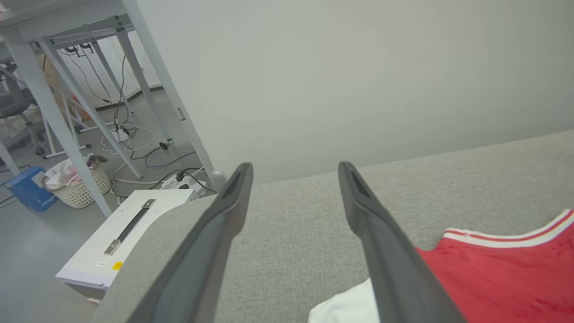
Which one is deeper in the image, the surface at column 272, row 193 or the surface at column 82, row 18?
surface at column 82, row 18
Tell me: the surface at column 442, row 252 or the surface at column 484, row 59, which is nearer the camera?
surface at column 442, row 252
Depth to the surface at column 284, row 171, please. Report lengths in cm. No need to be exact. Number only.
66
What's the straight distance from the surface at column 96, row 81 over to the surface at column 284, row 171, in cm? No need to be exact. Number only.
263
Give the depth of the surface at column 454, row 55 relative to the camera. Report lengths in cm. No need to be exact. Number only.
46
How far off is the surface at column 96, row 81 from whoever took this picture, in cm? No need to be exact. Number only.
221
